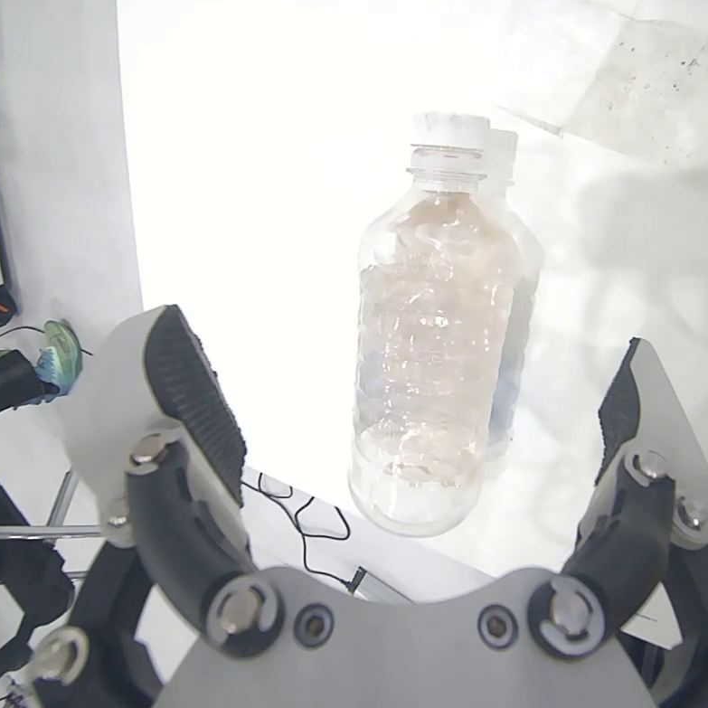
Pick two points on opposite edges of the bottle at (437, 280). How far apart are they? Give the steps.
Physical span: about 17.4 cm
Edge pixels: (425, 535), (446, 113)
Span in pixels = sqrt((446 - 425)^2 + (535 - 113)^2) = 423 px
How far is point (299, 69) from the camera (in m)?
0.21
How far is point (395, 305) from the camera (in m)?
0.17
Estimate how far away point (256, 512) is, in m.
1.36
